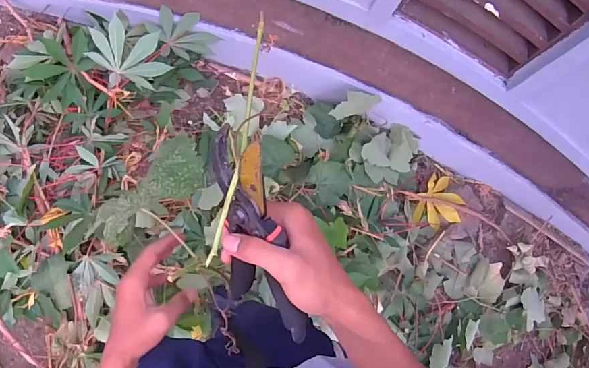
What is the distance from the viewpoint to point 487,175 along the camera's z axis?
4.985ft

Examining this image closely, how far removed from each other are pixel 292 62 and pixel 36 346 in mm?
1311

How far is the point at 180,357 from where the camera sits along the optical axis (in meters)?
0.58

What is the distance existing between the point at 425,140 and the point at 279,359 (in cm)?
122.7

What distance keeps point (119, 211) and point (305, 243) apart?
0.21m

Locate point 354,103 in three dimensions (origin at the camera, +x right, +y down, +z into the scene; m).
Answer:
(0.197, -0.253, 1.290)

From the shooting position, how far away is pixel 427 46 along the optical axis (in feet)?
3.27

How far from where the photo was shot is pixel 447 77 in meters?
1.10

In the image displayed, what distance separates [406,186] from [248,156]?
1304 mm

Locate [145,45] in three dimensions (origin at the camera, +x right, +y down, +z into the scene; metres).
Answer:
(-0.387, -0.397, 1.060)

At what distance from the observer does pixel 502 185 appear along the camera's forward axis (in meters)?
1.53

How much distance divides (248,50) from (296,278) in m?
1.16

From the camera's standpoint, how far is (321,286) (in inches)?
12.18

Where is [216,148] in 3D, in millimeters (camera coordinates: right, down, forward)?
(-261, -122, 1395)

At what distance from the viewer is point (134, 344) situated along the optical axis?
37.4cm

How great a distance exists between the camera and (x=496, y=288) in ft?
4.86

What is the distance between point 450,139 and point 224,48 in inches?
32.87

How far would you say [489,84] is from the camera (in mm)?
1022
